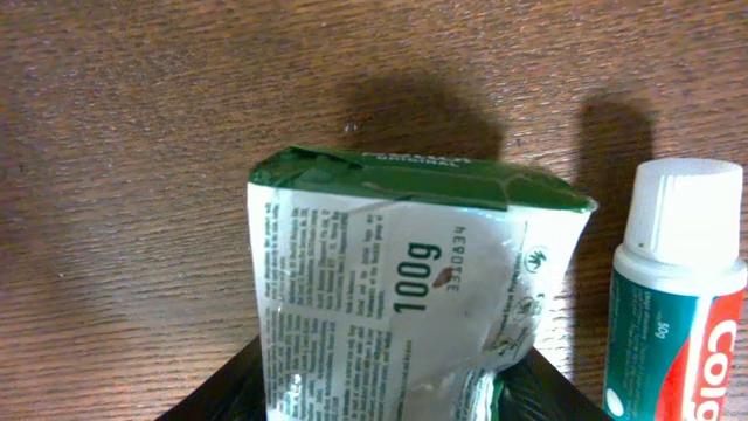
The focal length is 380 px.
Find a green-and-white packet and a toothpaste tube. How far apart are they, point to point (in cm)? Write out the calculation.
Green-and-white packet: at (397, 281), depth ≈ 5.9 cm
Toothpaste tube: at (672, 305), depth ≈ 7.3 cm
Offset across the image ≈ 5.5 cm
Depth offset = 7.3 − 5.9 = 1.4 cm
Total distance = √(offset across the image² + depth offset²) = √(5.5² + 1.4²) = 5.7 cm
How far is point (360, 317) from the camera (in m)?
0.061
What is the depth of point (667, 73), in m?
0.083
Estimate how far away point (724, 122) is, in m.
0.085
